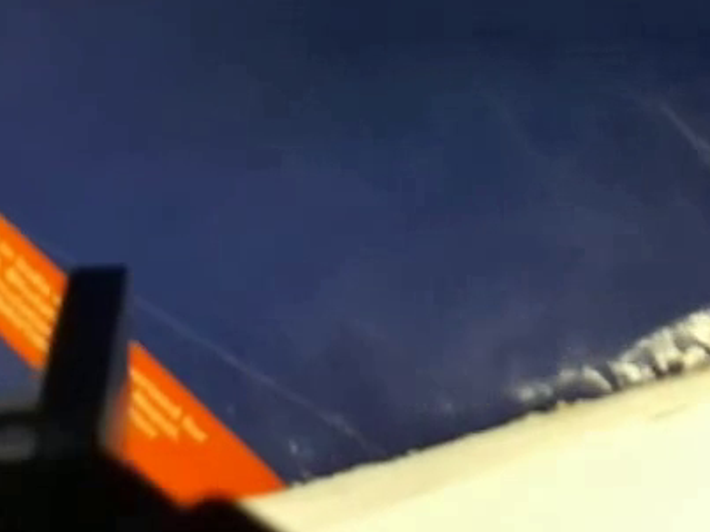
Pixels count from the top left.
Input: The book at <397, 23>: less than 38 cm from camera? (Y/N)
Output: Y
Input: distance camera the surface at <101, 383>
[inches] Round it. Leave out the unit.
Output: 5
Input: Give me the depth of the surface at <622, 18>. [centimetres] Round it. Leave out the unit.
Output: 17
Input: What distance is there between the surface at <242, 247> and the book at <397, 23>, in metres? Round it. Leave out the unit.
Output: 0.05
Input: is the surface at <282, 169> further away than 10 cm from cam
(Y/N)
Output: Y
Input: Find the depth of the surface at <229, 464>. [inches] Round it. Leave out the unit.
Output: 9
